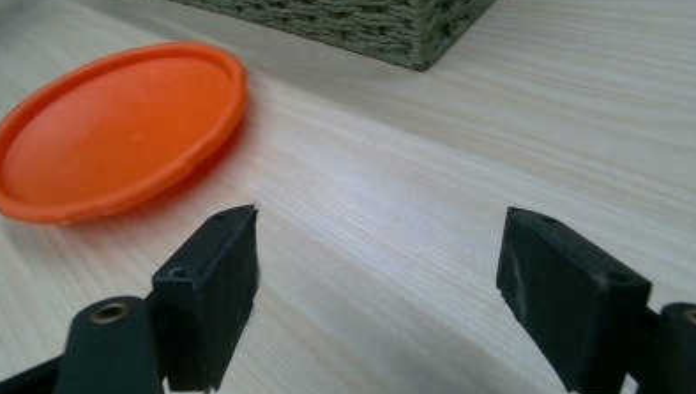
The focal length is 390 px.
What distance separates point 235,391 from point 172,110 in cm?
17.1

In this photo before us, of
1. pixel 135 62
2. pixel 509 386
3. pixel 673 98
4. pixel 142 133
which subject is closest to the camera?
pixel 509 386

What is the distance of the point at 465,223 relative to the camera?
156 millimetres

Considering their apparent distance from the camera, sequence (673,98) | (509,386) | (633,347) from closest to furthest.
(633,347) → (509,386) → (673,98)

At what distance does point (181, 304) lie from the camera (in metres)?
0.064

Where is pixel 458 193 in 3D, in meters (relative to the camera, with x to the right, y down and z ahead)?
(0.047, -0.001, 0.165)

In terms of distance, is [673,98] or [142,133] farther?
[142,133]

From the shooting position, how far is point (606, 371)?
2.68 inches

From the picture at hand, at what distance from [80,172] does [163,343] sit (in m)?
0.191

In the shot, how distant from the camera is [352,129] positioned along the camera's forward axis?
0.200m

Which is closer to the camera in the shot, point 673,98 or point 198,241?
point 198,241

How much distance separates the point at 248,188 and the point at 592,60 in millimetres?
185

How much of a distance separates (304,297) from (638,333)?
10.9 centimetres

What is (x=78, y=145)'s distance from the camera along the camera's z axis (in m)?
0.224

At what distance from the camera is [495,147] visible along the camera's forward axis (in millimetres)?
176

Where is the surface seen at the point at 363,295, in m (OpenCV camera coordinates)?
(0.006, 0.038, 0.146)

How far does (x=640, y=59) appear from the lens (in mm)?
190

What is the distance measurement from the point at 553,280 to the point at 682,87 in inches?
6.35

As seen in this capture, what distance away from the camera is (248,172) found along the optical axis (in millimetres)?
197

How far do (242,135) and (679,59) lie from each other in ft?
0.725

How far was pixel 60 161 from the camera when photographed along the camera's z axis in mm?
216

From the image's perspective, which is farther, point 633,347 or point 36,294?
point 36,294

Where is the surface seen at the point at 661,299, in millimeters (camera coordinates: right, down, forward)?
(102, 34, 126)
